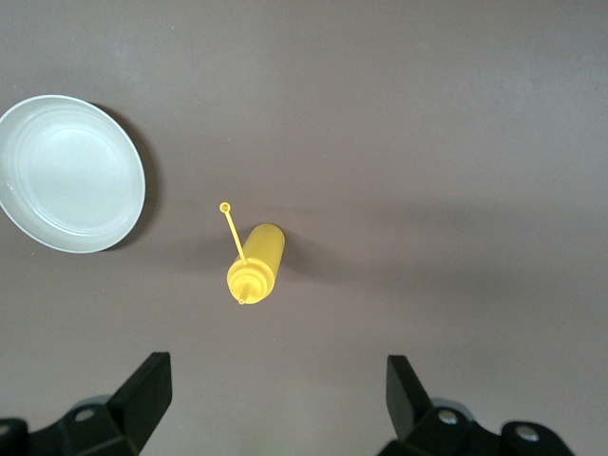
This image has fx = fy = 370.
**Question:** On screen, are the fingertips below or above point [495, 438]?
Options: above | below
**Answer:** above

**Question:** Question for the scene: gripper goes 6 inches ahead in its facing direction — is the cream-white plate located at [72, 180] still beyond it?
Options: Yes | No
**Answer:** Yes

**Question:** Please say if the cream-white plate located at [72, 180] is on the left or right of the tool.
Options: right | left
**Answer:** left

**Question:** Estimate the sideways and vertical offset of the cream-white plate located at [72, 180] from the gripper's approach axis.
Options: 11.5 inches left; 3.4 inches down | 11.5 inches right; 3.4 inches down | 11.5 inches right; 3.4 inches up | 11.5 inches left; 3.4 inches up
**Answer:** 11.5 inches left; 3.4 inches up

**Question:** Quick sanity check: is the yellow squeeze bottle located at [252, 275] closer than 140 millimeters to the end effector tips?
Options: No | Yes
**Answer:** No

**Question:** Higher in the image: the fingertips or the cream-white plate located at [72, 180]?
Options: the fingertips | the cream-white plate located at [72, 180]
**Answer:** the cream-white plate located at [72, 180]

